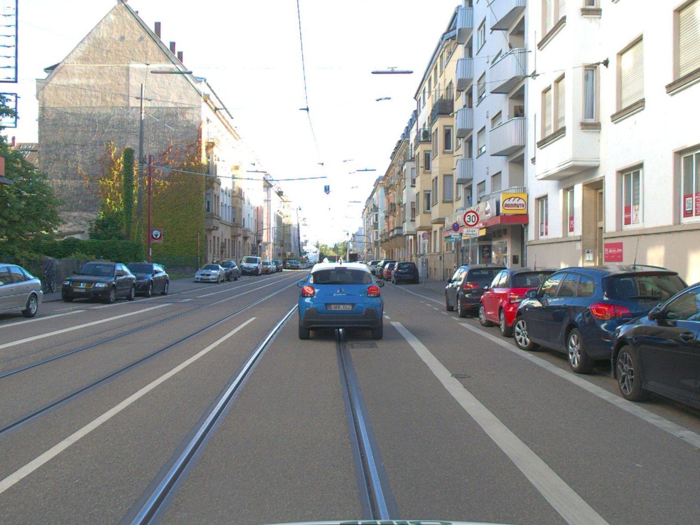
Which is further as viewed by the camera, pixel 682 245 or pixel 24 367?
pixel 682 245

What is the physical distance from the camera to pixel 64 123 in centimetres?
6416

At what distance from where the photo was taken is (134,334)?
48.9ft

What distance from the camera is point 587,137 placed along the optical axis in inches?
818

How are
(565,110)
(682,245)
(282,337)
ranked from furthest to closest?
(565,110)
(682,245)
(282,337)

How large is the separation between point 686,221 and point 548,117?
862cm

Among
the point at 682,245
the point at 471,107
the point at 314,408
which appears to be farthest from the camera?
the point at 471,107

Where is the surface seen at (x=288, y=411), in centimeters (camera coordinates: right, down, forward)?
(-63, 146, 725)

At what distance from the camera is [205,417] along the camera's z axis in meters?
7.01

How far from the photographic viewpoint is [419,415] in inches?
277

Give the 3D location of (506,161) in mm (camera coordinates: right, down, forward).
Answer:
(7233, -4452, 32559)

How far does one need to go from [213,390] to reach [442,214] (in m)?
40.0

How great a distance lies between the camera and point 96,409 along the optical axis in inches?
287

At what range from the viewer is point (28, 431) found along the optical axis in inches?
253

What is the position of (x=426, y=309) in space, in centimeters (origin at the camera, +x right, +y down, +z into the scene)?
(247, 147, 2284)

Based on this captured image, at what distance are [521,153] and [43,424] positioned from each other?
26.0 m

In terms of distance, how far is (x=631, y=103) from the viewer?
62.4 ft

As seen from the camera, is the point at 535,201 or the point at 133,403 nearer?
the point at 133,403

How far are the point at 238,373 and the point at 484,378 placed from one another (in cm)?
338

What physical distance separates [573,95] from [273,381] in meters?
15.2

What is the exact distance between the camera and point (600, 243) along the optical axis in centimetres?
2192

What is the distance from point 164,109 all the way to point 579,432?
6251cm

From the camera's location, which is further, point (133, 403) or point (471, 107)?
point (471, 107)
